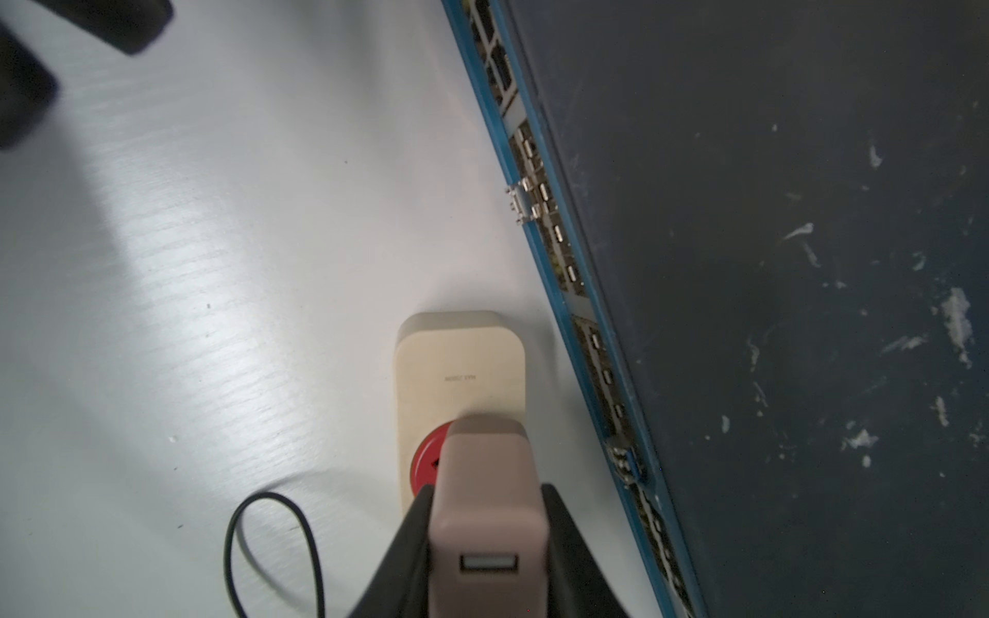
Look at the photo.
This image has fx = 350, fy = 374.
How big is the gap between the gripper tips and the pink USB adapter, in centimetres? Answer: ~1.9 centimeters
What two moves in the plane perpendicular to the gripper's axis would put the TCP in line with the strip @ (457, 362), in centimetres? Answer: left: 1.0 centimeters, then up: 2.0 centimeters
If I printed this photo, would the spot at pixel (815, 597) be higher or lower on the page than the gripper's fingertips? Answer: lower
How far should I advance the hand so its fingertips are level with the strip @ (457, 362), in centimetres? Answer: ~3.2 centimeters
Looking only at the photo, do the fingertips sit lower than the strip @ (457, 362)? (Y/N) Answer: Y
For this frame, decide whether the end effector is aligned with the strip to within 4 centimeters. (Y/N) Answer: Y
